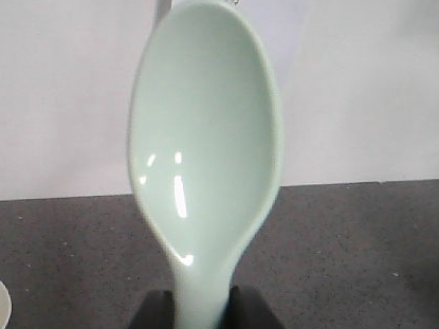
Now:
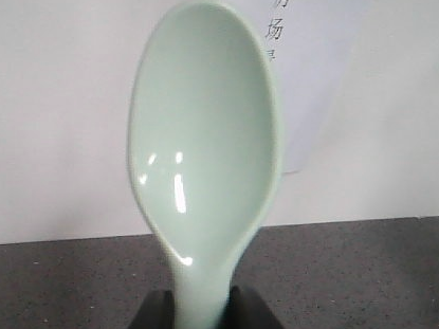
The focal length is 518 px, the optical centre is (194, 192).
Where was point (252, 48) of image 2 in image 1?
moved
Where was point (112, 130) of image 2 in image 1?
[88, 91]
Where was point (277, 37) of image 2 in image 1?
[237, 2]
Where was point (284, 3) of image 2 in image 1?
out of view
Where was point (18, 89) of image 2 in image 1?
[0, 50]
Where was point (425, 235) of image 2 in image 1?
[386, 197]
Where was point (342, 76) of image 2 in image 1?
[299, 42]
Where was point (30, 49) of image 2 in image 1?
[10, 11]
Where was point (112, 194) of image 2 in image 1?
[90, 153]
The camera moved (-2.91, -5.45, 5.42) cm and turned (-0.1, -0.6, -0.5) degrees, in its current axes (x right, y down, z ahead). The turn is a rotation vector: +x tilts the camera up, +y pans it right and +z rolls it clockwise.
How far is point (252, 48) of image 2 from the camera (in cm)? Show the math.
Same point in image 1: it moved, so can't triangulate
Depth by eye: about 13.2 cm
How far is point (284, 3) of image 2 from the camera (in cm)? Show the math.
Same point in image 1: out of view, so can't triangulate
Depth by eye: about 49.6 cm
